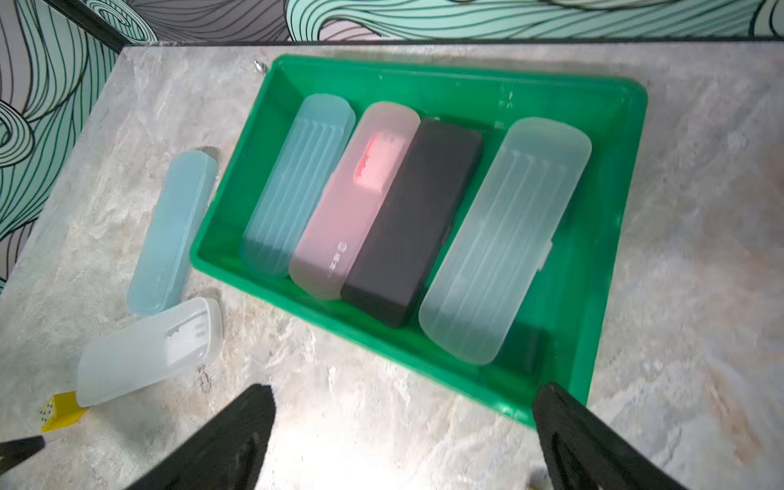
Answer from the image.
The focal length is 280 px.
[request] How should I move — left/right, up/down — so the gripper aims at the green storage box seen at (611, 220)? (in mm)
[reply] Right by 147 mm, then up by 15 mm
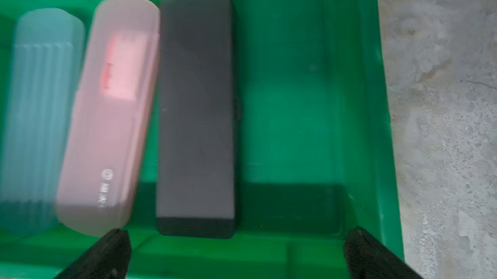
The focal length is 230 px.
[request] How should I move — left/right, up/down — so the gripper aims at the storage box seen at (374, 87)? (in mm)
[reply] Right by 81 mm, then up by 41 mm
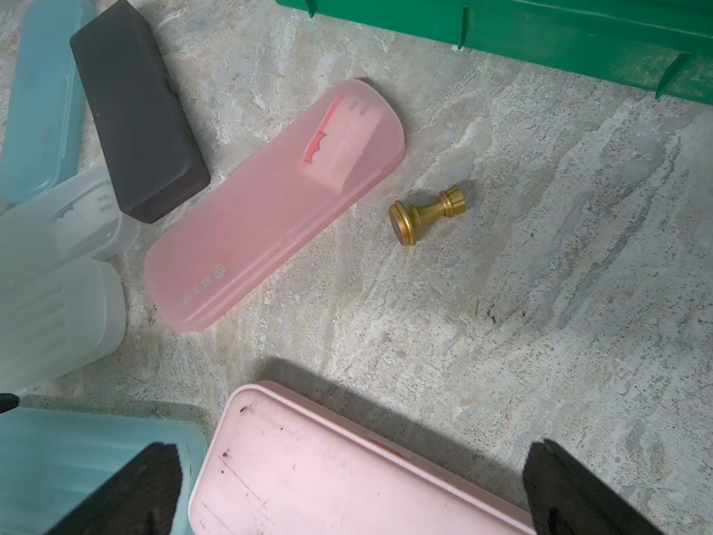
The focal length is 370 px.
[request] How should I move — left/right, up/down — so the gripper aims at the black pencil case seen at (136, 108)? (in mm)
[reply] Left by 168 mm, then up by 55 mm
